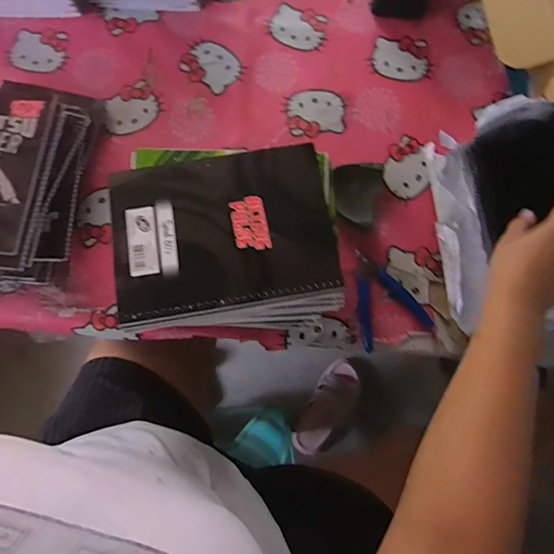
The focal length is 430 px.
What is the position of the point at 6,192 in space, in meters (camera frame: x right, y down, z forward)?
(-0.300, -0.094, 0.477)

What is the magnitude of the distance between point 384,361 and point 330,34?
797 mm

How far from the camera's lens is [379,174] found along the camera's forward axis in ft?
1.804

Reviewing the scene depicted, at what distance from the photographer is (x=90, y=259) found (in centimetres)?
53.6

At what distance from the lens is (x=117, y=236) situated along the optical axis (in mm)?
392

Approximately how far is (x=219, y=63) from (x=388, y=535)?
593mm

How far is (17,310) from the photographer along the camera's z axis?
51.9 cm

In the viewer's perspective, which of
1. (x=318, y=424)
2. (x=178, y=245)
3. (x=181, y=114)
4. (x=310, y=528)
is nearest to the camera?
(x=178, y=245)

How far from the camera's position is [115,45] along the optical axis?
24.36 inches

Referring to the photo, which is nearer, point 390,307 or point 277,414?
point 390,307

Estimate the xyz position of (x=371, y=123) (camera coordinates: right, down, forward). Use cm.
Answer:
(13.0, -20.9, 58.7)

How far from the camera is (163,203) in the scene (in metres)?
0.397

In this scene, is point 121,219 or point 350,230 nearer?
point 121,219

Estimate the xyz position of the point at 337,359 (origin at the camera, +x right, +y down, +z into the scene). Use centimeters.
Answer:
(16.9, 23.0, 119.7)

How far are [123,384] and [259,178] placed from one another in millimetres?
321

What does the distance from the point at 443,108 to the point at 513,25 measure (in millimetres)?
127

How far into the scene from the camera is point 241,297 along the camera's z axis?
37.5 centimetres

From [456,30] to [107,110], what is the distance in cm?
50.3

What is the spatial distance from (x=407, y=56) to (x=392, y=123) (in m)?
0.109

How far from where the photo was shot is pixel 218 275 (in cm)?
38.2

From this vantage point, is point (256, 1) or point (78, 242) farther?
point (256, 1)

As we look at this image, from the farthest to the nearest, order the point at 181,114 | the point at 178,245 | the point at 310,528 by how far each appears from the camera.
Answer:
the point at 181,114 > the point at 310,528 > the point at 178,245

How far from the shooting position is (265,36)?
0.617 metres
